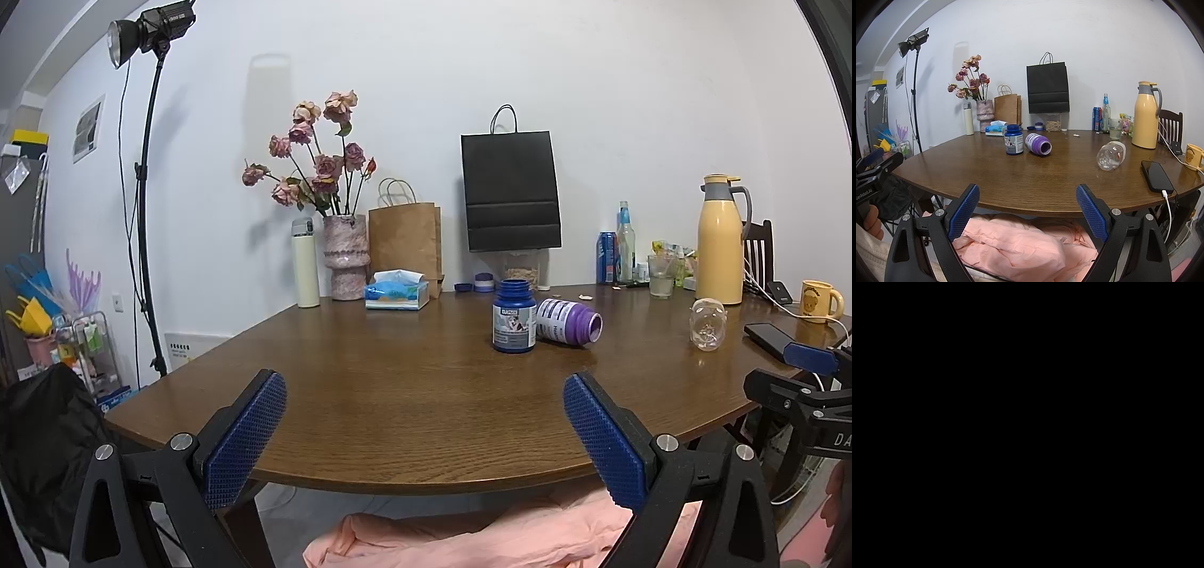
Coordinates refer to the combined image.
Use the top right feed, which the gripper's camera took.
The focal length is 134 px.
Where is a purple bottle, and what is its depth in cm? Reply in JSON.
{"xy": [1038, 145], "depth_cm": 40.4}
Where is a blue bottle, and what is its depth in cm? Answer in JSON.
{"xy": [1014, 139], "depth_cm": 43.2}
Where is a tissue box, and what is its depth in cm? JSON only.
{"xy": [995, 130], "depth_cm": 76.4}
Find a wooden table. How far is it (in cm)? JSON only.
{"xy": [1040, 180], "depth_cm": 28.7}
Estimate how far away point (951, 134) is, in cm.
114.7
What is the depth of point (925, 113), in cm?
115.4
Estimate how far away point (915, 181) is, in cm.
26.9
